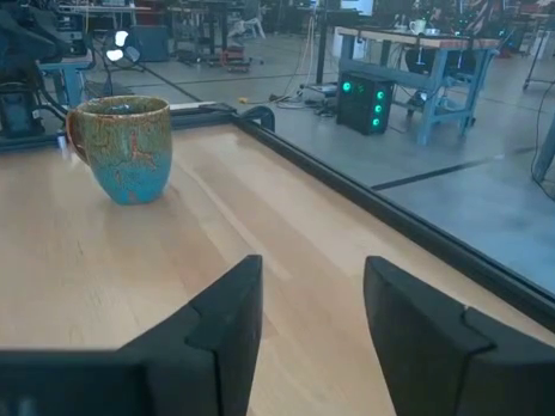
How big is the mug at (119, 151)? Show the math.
Physical span ≈ 13.6 cm
Endpoints: (116, 97), (123, 203)
Span in pixels = √((123 − 116)² + (203 − 97)²) = 106 px
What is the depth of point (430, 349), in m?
0.07
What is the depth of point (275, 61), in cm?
476.4
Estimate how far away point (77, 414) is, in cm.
3.6
